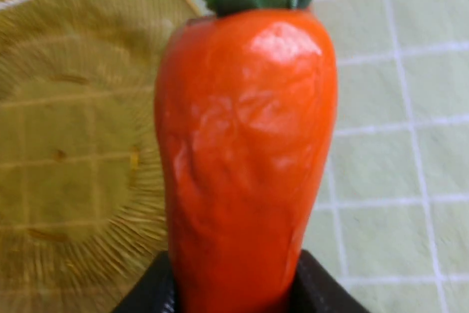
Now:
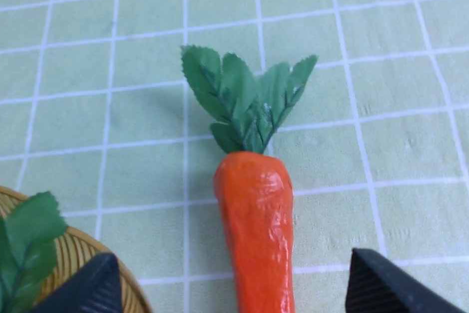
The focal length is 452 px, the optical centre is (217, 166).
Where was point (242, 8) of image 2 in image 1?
out of view
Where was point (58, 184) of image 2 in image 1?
out of view
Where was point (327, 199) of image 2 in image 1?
out of view
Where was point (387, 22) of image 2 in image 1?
out of view
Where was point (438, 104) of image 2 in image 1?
out of view
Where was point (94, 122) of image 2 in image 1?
out of view
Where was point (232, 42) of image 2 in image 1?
out of view
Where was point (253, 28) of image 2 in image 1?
out of view
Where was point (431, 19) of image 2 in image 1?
out of view
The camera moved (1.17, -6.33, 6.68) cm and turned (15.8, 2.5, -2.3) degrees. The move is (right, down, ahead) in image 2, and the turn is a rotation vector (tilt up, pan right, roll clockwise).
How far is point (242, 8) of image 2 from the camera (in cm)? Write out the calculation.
Match in image 1: out of view, so can't triangulate
Estimated depth ≈ 29.7 cm
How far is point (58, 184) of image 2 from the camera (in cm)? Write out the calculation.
Match in image 1: out of view, so can't triangulate
Estimated depth ≈ 25.9 cm
